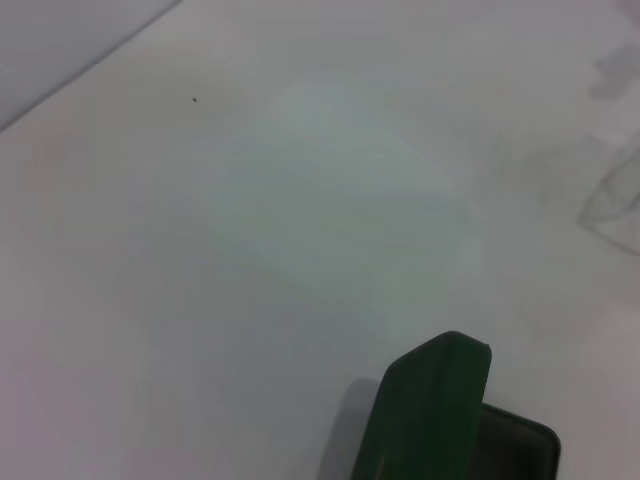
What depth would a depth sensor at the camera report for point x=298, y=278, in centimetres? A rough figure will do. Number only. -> 31
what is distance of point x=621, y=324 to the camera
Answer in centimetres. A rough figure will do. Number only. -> 30
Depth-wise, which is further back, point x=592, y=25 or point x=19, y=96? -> point x=592, y=25
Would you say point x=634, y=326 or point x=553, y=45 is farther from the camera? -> point x=553, y=45
